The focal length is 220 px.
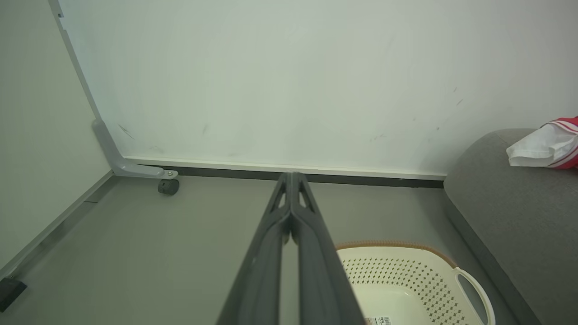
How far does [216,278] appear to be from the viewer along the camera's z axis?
523 mm

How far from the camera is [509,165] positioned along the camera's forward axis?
1.626 feet

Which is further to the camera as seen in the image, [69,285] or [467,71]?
[467,71]

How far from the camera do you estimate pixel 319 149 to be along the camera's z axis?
745 mm

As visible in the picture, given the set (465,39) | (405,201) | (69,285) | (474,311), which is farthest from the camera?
(405,201)

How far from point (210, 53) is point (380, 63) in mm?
464

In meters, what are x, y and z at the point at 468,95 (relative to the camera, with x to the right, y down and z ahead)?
(0.539, -0.233, 0.635)

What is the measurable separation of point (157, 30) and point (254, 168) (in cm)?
47.4

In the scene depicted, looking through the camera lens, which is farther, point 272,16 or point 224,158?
point 224,158

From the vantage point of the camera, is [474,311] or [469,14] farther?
[469,14]

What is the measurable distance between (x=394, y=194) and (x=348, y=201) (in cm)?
19.3

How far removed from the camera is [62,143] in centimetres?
51.3

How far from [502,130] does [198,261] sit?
88.2 cm

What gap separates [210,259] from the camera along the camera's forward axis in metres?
0.559

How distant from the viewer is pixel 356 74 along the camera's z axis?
60.7 cm

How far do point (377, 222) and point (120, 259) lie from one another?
2.416 feet

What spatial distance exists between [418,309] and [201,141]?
77.3cm

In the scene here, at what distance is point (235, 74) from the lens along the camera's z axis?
605mm

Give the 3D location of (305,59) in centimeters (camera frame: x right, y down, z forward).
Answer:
(4.0, -30.6, 58.4)

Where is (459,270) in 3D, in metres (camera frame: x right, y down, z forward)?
(0.346, 0.202, 0.432)

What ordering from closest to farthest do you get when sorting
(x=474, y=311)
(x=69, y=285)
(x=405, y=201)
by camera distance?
1. (x=474, y=311)
2. (x=69, y=285)
3. (x=405, y=201)

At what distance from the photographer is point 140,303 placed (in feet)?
1.516

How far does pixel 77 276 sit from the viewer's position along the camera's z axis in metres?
0.490
